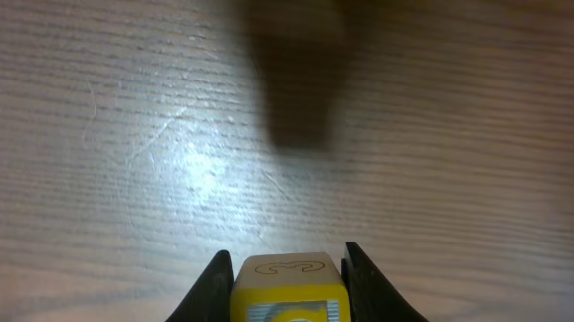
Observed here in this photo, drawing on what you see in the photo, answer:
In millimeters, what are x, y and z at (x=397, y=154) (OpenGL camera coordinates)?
(47, 3, -139)

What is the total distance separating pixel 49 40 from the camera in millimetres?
106

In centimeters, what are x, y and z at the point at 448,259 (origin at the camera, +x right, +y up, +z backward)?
(8.6, -5.3, -17.3)

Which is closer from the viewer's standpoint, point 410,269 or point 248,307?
point 248,307

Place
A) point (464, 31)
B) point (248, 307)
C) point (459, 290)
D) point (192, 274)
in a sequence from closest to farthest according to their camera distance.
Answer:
point (248, 307) < point (464, 31) < point (192, 274) < point (459, 290)

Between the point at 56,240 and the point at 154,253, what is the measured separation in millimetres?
45

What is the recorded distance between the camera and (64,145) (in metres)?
0.125

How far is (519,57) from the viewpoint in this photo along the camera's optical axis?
12.1 cm

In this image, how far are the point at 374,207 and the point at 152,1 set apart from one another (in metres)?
0.122

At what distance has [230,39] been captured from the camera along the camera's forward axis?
11.1 cm

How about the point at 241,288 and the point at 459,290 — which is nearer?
the point at 241,288

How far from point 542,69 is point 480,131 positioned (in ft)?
0.101

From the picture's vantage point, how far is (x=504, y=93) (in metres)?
0.128

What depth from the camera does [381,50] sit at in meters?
0.117

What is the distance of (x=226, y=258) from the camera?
8.7 centimetres

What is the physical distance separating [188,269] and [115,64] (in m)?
0.104

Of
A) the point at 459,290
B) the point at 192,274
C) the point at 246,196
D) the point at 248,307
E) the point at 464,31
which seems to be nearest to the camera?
the point at 248,307

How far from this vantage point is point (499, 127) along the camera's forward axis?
0.136 metres

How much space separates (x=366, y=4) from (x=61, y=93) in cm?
11.4

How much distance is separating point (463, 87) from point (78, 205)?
16.8 cm

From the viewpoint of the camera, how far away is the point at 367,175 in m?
0.143

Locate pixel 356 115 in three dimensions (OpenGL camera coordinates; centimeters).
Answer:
(2.8, 1.8, -12.8)
